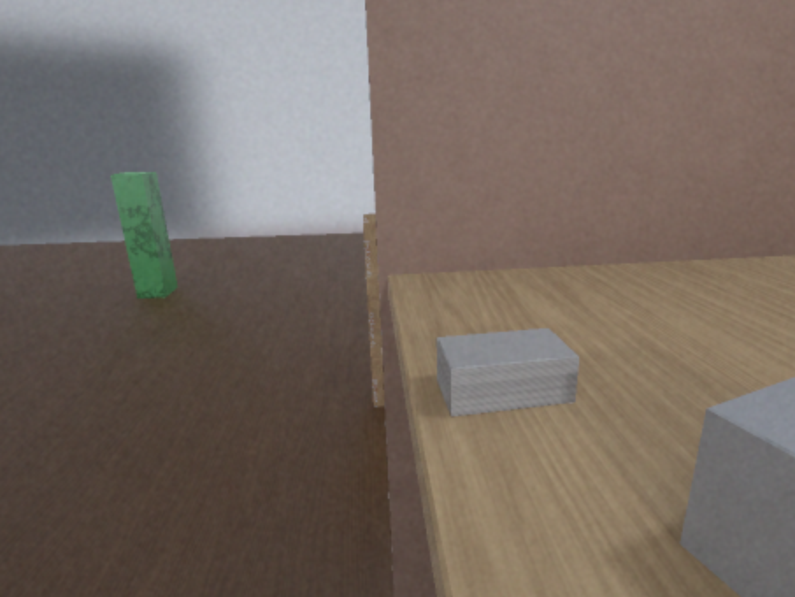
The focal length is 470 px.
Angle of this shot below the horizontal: 19 degrees
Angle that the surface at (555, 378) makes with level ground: 90 degrees
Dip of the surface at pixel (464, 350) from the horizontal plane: 0 degrees
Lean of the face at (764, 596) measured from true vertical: 0 degrees
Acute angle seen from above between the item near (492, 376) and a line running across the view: 6 degrees
